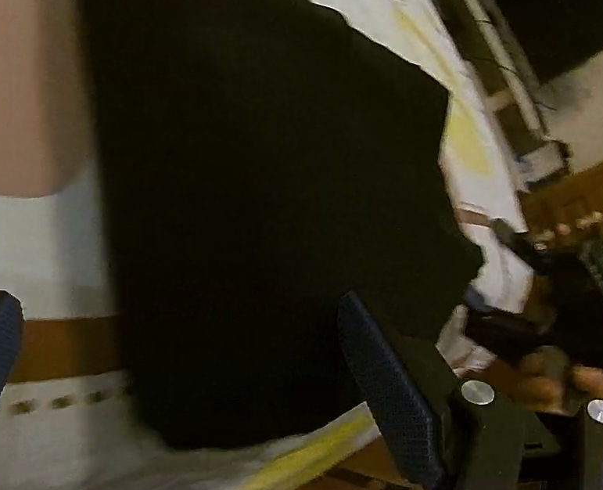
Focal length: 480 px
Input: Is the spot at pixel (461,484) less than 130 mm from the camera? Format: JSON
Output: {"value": true}
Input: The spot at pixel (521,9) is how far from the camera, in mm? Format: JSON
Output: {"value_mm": 1665}
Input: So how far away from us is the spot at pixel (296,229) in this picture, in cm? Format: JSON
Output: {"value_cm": 14.9}
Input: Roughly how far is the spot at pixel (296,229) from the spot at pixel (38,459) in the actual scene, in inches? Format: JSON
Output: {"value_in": 4.0}
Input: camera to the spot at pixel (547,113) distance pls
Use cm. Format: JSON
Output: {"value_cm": 180.2}
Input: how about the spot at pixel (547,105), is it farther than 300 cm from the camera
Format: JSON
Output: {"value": false}
